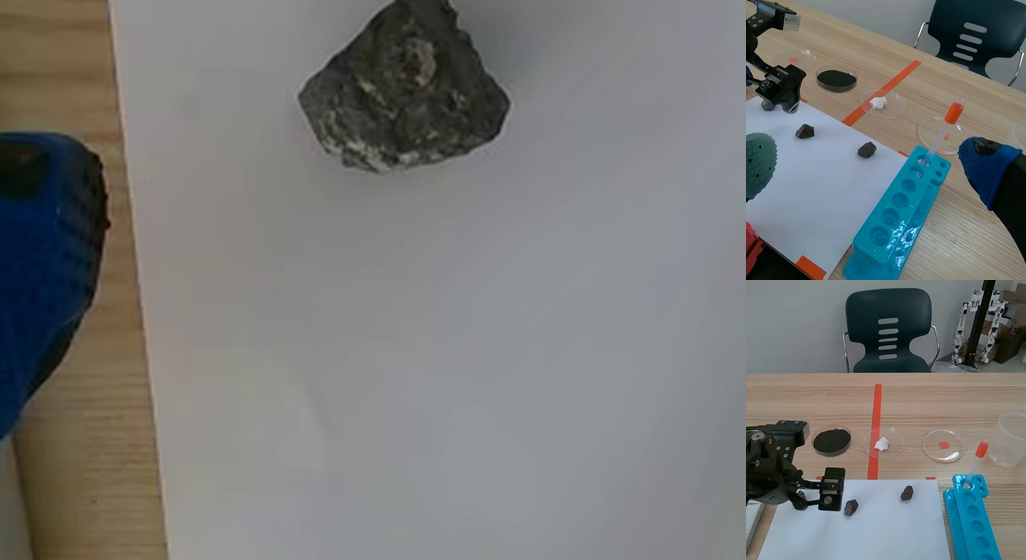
Query: For this image, determine the depth of point (206, 58). Don't use digits.
Result: fifteen centimetres
Query: Is point (98, 204) at a shallower depth than the white paper near (701, 398)? (yes/no)
Result: yes
Query: Estimate the distance between the camera and point (474, 145). Don't use digits.
Result: fourteen centimetres
Query: Would you say point (547, 90) lies more than 29 centimetres from where the camera is? (yes/no)
Result: no
Query: Report the depth value at point (225, 485). Don't use digits.
Result: seventeen centimetres
Query: how far away is point (27, 528) from the camera in this shot
Don't use digits.
Result: eighteen centimetres
Query: Measure how far point (206, 58) and the white paper near (701, 398) are from each other. Don't use digits.
Result: nine centimetres
